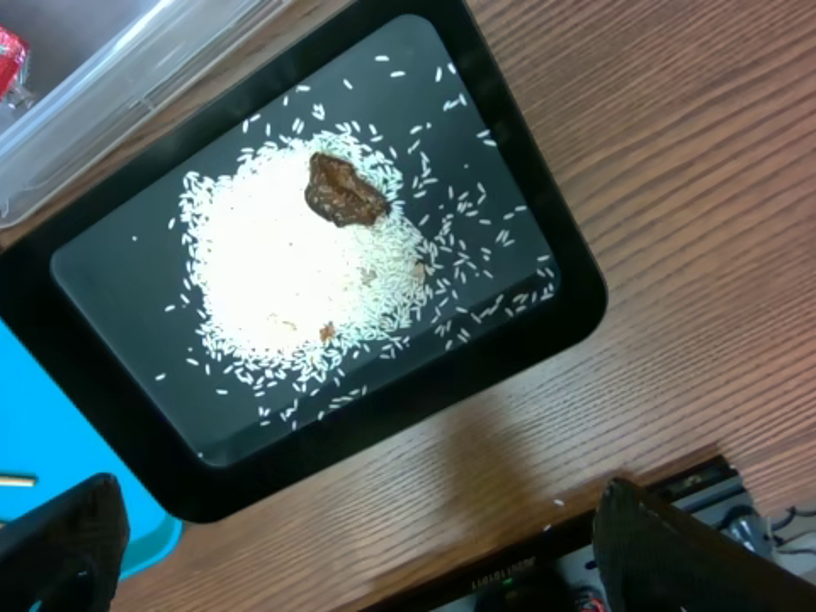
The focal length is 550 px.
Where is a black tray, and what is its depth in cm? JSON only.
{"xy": [213, 461], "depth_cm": 35.3}
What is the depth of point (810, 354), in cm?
30.8
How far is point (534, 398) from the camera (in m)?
0.327
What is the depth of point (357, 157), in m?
0.283
